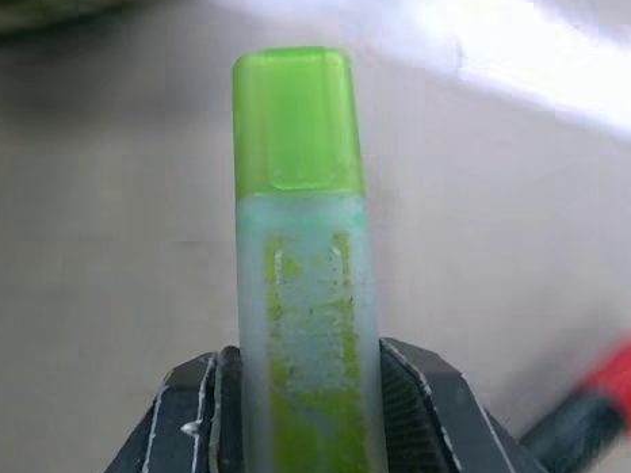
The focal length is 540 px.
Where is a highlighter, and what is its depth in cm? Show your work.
Position in the image: (312, 320)
Edges: (239, 345), (376, 337)
Apparent size = sqrt((376 - 239)**2 + (345 - 337)**2) = 137 px
Actual size ~ 2.3 cm
Depth = focal length * actual size / apparent size = 540 * 2.3 / 137 = 9.1 cm
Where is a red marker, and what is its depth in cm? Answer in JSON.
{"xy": [611, 389], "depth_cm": 15.6}
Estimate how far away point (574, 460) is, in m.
0.149
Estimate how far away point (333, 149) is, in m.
0.095
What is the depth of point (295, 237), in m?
0.091
